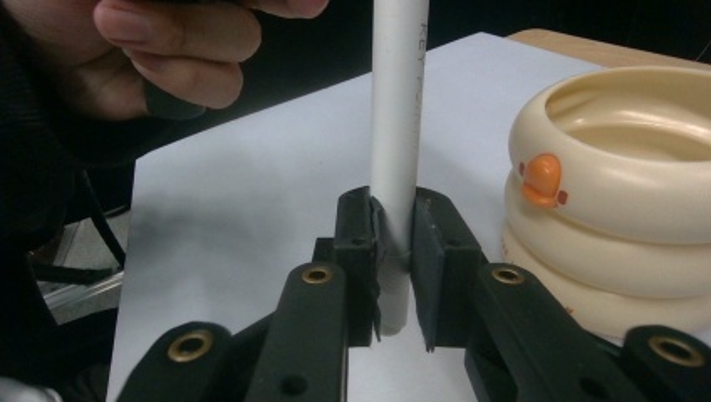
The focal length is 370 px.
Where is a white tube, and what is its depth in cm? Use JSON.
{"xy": [391, 181], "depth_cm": 8.5}
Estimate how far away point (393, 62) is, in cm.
7.4
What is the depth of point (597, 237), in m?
0.143
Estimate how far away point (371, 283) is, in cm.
7.4
